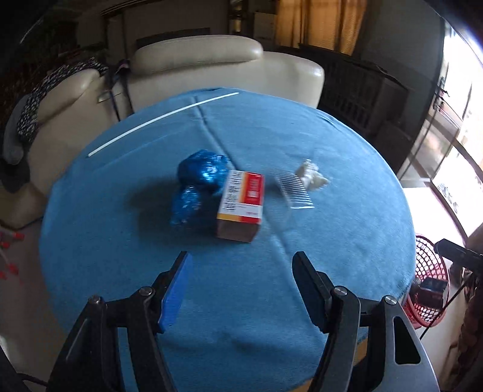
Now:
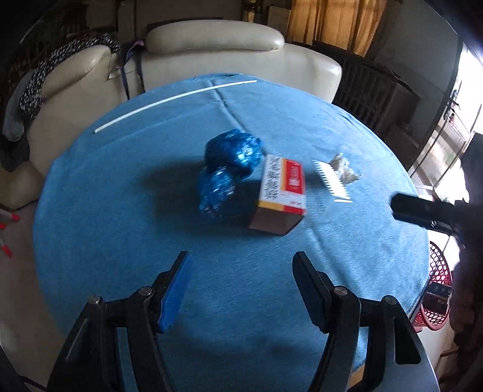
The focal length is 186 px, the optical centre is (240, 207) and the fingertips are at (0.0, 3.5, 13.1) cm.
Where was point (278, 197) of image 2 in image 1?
[236, 209]
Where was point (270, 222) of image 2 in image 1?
[234, 231]
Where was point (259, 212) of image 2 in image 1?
[222, 223]
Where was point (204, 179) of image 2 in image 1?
[175, 197]
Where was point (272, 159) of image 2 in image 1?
[235, 174]
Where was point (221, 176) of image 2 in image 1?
[189, 193]
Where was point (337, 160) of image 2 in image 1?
[303, 167]
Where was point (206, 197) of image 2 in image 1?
[177, 213]
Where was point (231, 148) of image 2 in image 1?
[197, 168]
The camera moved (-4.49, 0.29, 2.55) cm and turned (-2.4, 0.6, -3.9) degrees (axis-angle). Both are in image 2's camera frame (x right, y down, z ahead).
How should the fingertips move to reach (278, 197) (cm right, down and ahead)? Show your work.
Same point in image 1: (236, 209)
Lens distortion: small
With the camera's turn undone = (236, 209) rotated by (2.4, -0.6, 3.9) degrees = (234, 201)
Shift in x = 234 - 278 = -44 px
Pixels from centre = 234 - 240 = -6 px
Depth = (focal length * move right - pixels from centre * move ahead) / shift = (186 * (-4.49) - (-6) * 2.55) / (-44) = (-835.14 - (-15.3)) / (-44) = -819.84 / (-44) = 18.6 cm
Right of the camera = (x - centre x) * depth / focal length = (278 - 240) * 18.6 / 186 = 3.8 cm
Down from the camera = (y - centre y) * depth / focal length = (197 - 207) * 18.6 / 186 = -1.0 cm
Offset = (right, down, depth) - fingertips = (3.8, -1.0, 18.6) - (0.0, 3.5, 13.1) = (3.8, -4.5, 5.5) cm
Is that point where the fingertips would close? no
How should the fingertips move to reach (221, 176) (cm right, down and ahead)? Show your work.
Same point in image 1: (189, 193)
Lens distortion: small
With the camera's turn undone = (189, 193) rotated by (2.4, -0.6, 3.9) degrees = (188, 182)
Shift in x = 188 - 221 = -33 px
Pixels from centre = 188 - 240 = -52 px
Depth = (focal length * move right - pixels from centre * move ahead) / shift = (186 * (-4.49) - (-52) * 2.55) / (-33) = (-835.14 - (-132.6)) / (-33) = -702.54 / (-33) = 21.3 cm
Right of the camera = (x - centre x) * depth / focal length = (221 - 240) * 21.3 / 186 = -2.2 cm
Down from the camera = (y - centre y) * depth / focal length = (176 - 207) * 21.3 / 186 = -3.6 cm
Offset = (right, down, depth) - fingertips = (-2.2, -3.6, 21.3) - (0.0, 3.5, 13.1) = (-2.2, -7.1, 8.2) cm
Is that point where the fingertips would close? no
